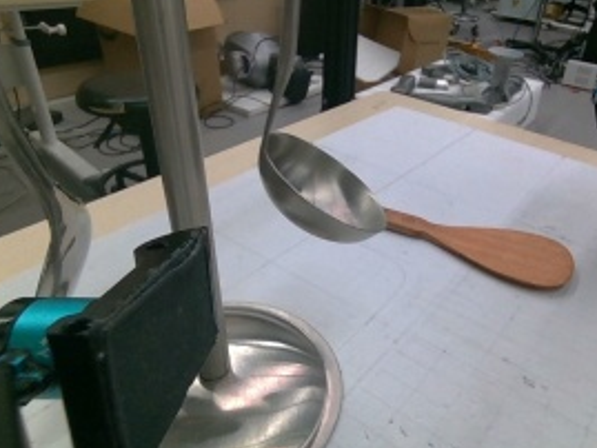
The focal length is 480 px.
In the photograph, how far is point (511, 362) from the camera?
0.990 ft

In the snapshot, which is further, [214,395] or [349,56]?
[349,56]

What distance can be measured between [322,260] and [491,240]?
15.0 centimetres

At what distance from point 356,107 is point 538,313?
47.7 centimetres

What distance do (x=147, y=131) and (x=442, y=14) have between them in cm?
226.9

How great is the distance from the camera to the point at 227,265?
1.295ft

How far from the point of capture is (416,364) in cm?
30.3

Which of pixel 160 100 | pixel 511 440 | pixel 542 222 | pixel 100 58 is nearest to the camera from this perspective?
pixel 160 100

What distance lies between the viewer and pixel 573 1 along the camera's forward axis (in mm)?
4133

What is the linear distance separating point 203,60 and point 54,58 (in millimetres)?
757

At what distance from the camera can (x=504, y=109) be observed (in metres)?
1.984

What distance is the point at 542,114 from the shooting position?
2519 millimetres

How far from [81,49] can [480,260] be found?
260.9 cm

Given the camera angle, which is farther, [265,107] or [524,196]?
[265,107]

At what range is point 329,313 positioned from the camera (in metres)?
0.345

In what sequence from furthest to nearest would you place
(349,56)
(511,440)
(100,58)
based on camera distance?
1. (100,58)
2. (349,56)
3. (511,440)

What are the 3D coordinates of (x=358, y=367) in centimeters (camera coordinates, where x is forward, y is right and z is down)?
(30.4, 3.9, 9.1)

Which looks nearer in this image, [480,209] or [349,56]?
[480,209]

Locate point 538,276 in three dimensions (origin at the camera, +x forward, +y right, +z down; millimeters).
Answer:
(363, 192, 42)

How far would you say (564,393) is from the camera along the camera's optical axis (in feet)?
0.917

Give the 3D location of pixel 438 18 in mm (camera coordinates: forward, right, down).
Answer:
(2830, 847, -1244)

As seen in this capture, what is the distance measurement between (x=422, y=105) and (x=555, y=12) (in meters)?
4.583

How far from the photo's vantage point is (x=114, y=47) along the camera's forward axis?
93.61 inches
